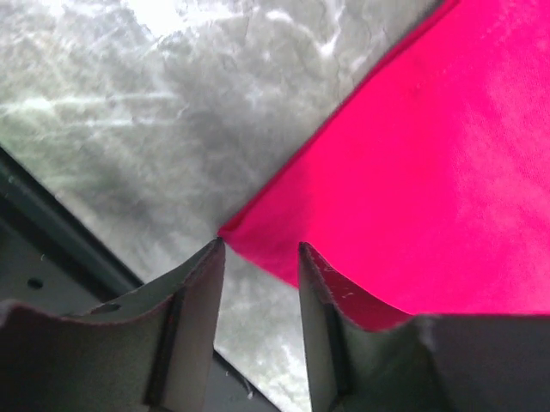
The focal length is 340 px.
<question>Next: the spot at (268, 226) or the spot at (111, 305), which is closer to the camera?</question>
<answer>The spot at (111, 305).</answer>
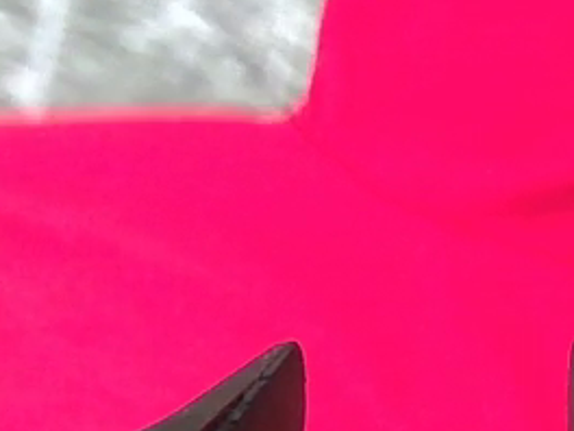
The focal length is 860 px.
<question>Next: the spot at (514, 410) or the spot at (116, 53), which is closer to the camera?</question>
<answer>The spot at (514, 410).</answer>
